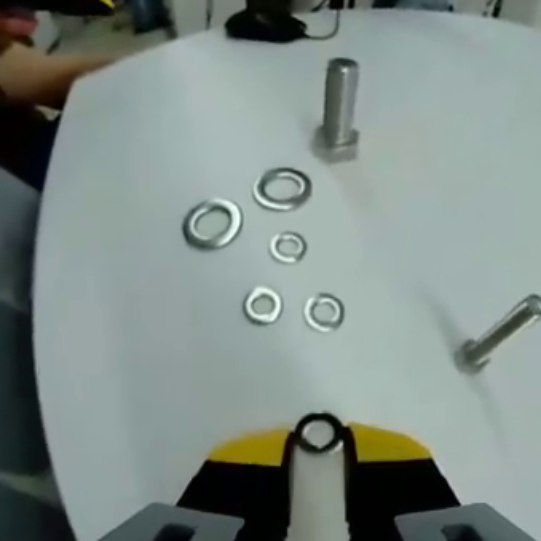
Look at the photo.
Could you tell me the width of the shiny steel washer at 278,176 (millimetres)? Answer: Maybe 36 mm.
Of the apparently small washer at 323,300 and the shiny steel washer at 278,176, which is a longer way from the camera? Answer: The shiny steel washer lies farther out.
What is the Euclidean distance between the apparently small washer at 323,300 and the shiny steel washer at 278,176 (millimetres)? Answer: 93 mm or so.
